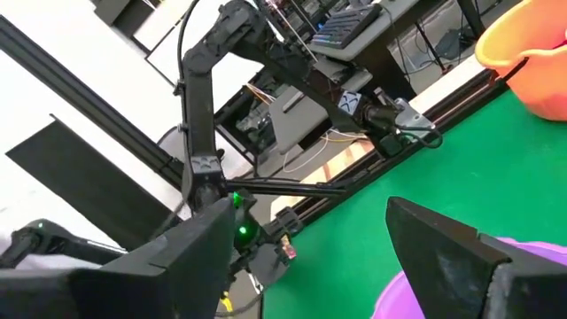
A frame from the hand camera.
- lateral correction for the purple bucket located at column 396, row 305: 8.2 cm right.
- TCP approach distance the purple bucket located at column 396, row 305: 9.1 cm.
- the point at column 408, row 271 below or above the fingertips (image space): Below.
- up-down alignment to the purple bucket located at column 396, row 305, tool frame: 14.8 cm down.
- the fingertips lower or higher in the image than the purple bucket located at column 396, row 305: Higher.
